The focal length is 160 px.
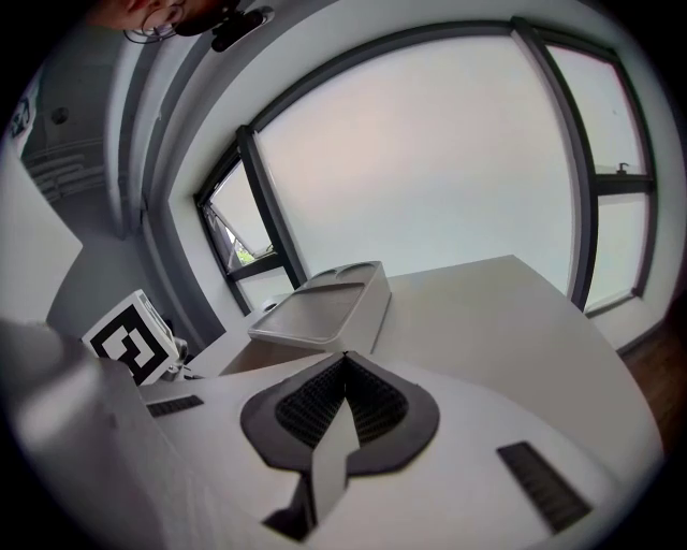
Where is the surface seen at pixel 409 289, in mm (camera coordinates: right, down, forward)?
(155, 38, 379)

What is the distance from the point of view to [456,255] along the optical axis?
0.674m

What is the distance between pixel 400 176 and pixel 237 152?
1.027 meters

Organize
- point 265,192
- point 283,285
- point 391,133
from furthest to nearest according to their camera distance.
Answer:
1. point 283,285
2. point 265,192
3. point 391,133

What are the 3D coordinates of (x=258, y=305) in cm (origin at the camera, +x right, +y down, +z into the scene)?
(-85.5, 30.7, 145.0)

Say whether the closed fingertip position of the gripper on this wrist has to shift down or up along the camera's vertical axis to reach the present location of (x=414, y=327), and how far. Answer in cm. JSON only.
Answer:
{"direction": "down", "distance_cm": 3.8}

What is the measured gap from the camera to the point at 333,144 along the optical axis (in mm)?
670

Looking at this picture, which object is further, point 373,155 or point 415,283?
point 373,155

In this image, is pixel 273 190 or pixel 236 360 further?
pixel 273 190

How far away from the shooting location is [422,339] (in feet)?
0.747

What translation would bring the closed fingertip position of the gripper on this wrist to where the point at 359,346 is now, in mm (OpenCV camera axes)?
(24, 45, 102)

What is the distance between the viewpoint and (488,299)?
0.238 m

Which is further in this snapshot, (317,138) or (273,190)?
(273,190)

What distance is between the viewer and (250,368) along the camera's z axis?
230 millimetres

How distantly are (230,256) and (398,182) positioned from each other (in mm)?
1556

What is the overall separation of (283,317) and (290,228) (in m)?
0.795

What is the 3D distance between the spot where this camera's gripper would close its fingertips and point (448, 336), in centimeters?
19.6

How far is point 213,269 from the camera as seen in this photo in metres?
1.253

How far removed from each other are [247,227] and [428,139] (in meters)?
1.376

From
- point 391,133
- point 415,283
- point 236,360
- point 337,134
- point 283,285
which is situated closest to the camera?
point 236,360

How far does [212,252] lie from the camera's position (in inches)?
49.39

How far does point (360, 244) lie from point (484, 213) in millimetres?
610

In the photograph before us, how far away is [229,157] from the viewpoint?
0.830 m

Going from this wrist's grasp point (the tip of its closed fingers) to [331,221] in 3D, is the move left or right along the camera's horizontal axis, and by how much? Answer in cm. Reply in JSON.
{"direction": "left", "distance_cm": 7.3}

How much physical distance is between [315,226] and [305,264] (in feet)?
0.847

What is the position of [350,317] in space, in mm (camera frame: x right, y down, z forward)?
(6, 57, 207)

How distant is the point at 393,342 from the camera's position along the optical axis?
0.247m
